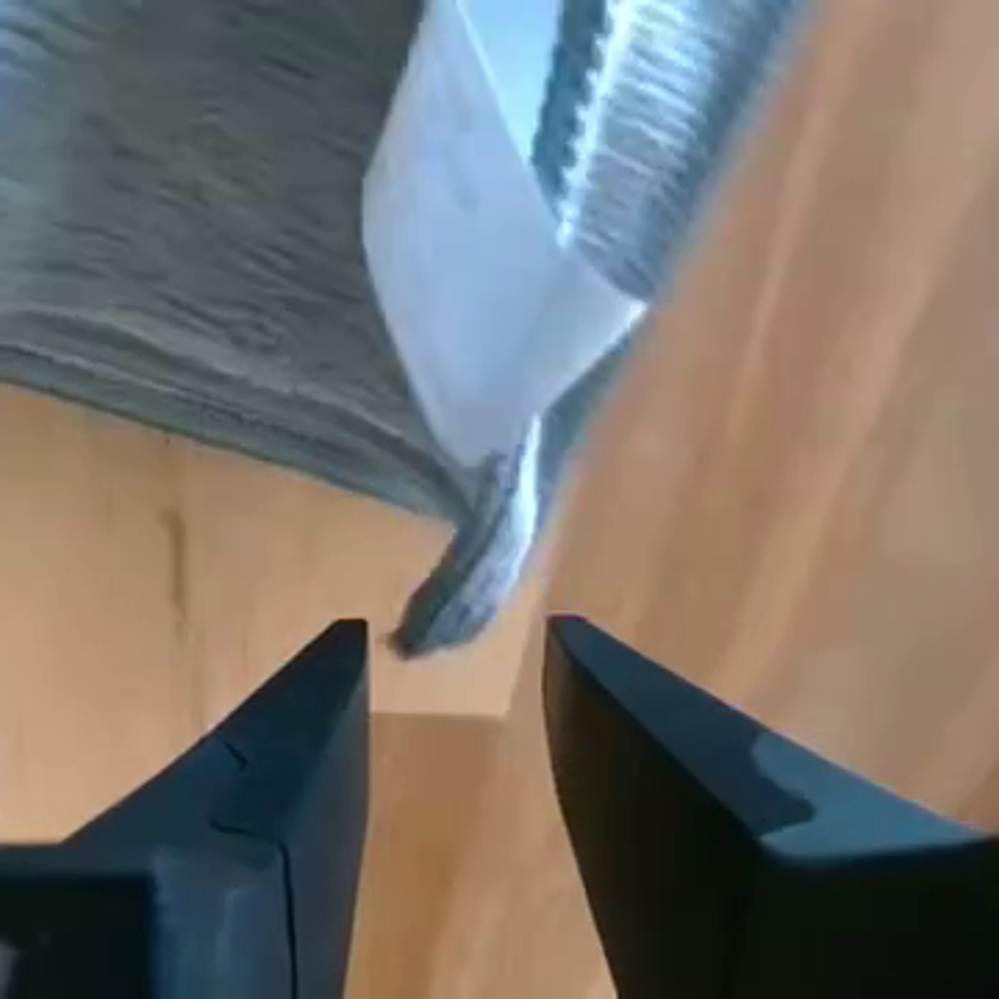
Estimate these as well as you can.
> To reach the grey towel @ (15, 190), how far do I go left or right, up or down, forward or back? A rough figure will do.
Left: 54 mm, up: 53 mm and forward: 18 mm
